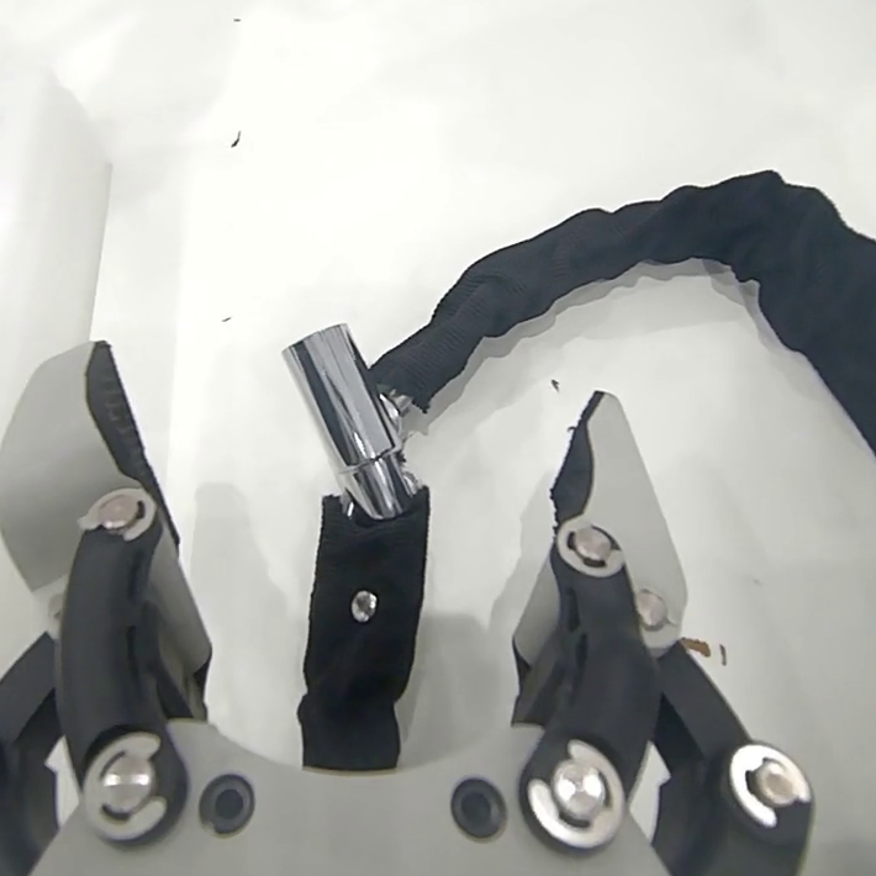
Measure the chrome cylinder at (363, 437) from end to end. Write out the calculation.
Real size: about 4.9 cm
Edge pixels: (319, 330), (395, 516)
Size in the image = sqrt((395 - 319)^2 + (516 - 330)^2) = 201 px
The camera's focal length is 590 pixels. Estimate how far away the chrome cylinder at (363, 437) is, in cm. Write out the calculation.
Depth = focal length * real size / size in the image = 590 * 4.9 / 201 = 14.4 cm
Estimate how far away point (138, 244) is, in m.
0.234
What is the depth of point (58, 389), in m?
0.104
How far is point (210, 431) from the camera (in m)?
0.191
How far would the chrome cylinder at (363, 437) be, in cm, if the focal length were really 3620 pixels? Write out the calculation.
Depth = focal length * real size / size in the image = 3620 * 4.9 / 201 = 88.2 cm
